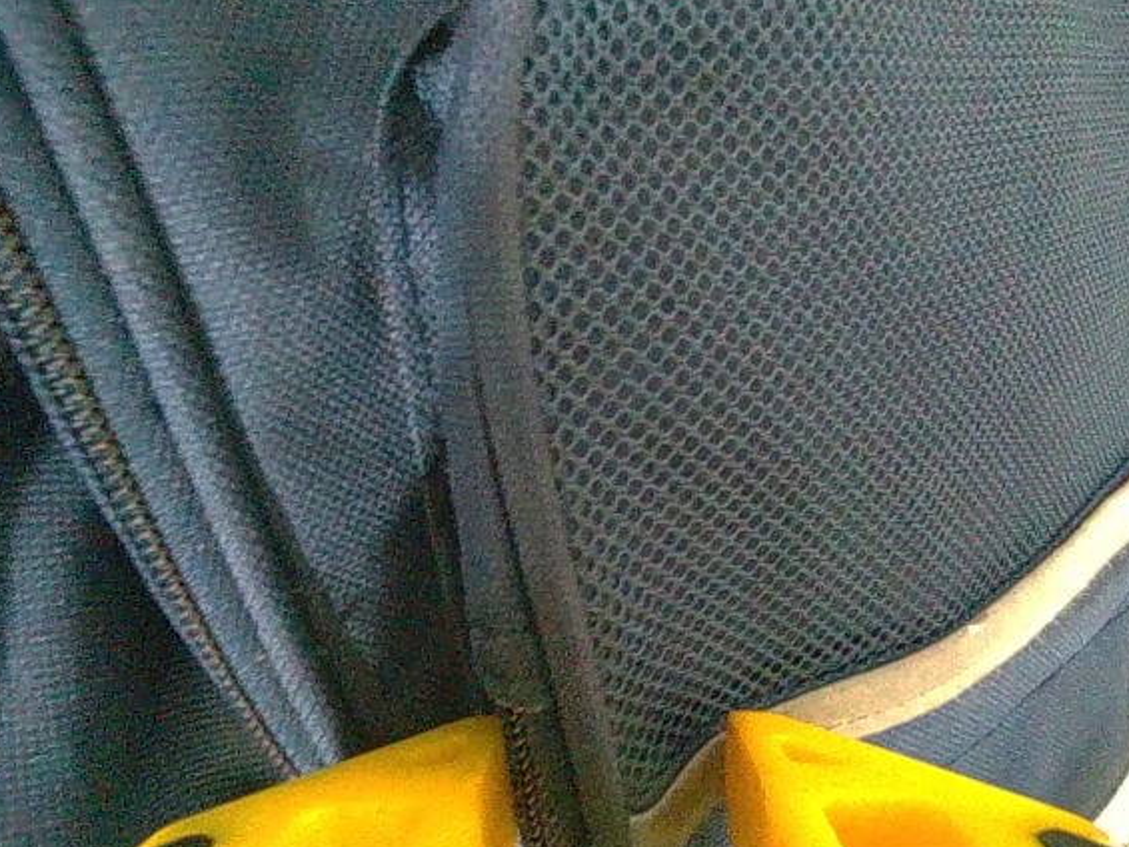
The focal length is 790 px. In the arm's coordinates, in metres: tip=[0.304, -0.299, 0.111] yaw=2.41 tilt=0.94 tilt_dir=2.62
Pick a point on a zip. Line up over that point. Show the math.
Zip: pixel (38, 320)
Where the gripper would land: (618, 755)
Gap right in the picture ≈ -0.040 m
Gap up in the picture ≈ 0.053 m
Picture right, in the arm's axes = (cos(yaw), sin(yaw)) = (cos(2.41), sin(2.41)) = (-0.744, 0.668)
Picture up, in the arm's axes = (-sin(yaw), cos(yaw)) = (-0.668, -0.744)
Move = gap right × picture right + gap up × picture up = -0.040 × (-0.744, 0.668) + 0.053 × (-0.668, -0.744) = (-0.006, -0.066) m
Goal = tip + move = (0.304, -0.299) + (-0.006, -0.066) = (0.298, -0.365) m
Distance to move = √((-0.006)² + (-0.066)²) = 0.066 m
Already lined up (within 0.02 m)? 0.066 ≥ 0.02, so no
